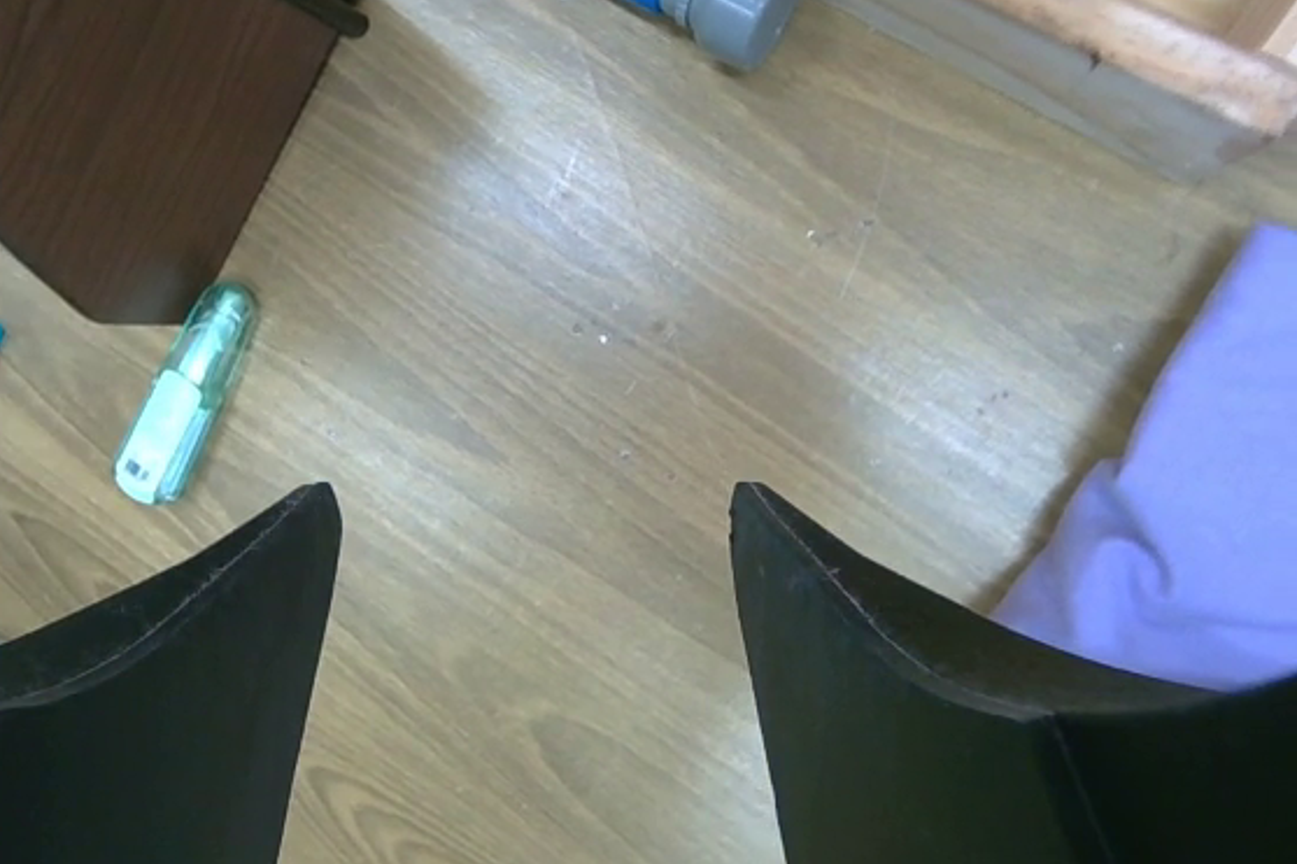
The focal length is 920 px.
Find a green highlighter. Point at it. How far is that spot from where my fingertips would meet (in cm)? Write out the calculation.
Where the fingertips would meet: at (530, 505), depth ≈ 14.9 cm
Green highlighter: at (159, 455), depth ≈ 32.6 cm
Forward = object depth − fingertip depth = 32.6 − 14.9 = 17.7 cm
Right of the fingertips ≈ -14.0 cm
Down from the fingertips ≈ 0.6 cm
Distance = √(forward² + right² + down²) = √(17.7² + (-14.0)² + 0.6²) = 22.6 cm
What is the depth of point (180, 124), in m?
0.27
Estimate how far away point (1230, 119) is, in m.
0.21
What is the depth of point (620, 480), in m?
0.30
